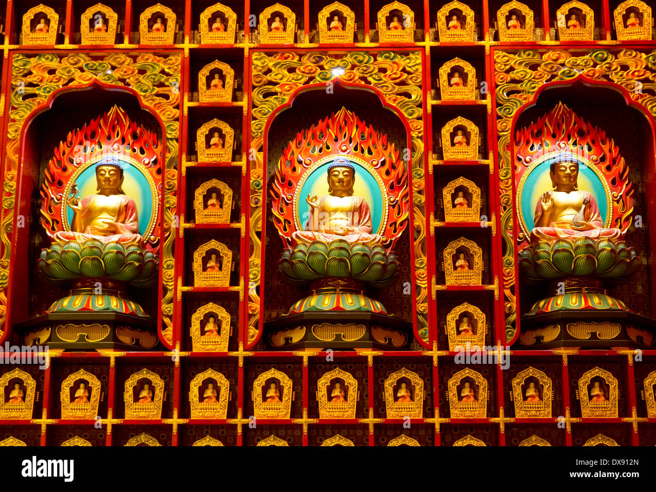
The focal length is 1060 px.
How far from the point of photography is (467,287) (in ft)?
30.2

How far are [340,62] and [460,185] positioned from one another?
164cm

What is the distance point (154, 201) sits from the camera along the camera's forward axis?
1000 cm

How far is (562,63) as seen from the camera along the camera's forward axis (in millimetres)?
9909

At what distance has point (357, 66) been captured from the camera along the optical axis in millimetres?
9960

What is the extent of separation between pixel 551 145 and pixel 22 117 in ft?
16.2

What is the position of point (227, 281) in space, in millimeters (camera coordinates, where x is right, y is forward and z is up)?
(-879, 9330, -309)

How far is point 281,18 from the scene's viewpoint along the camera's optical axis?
10228 mm

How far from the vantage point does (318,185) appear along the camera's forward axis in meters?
9.99

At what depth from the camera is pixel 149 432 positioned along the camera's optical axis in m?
8.97

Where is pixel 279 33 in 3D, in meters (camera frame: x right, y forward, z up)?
(-0.46, 10.12, 2.02)

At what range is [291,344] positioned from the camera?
9212mm

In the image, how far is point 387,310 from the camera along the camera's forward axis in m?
9.87

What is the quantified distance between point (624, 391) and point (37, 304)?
5.32m

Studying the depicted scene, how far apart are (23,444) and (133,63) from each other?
11.8ft

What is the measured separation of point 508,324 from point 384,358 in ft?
3.63

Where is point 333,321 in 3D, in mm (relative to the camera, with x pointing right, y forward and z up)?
(44, 9117, -645)

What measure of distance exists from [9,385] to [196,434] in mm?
1641

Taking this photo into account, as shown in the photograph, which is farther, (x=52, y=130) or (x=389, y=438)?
(x=52, y=130)
